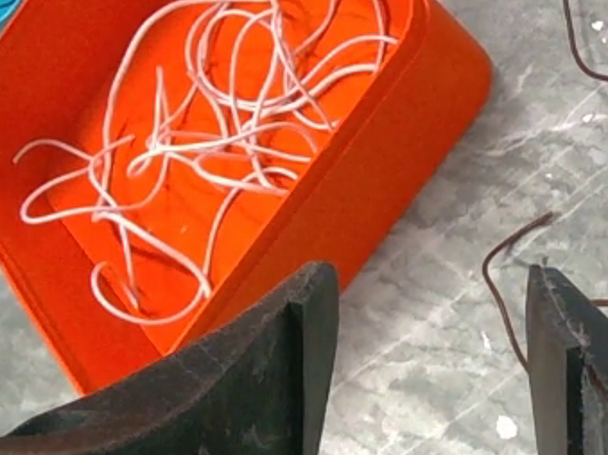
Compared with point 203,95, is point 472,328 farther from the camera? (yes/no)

No

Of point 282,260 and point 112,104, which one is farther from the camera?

That's point 112,104.

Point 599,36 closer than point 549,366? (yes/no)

No

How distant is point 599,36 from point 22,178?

I get 11 inches.

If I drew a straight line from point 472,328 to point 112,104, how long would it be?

Approximately 8 inches.

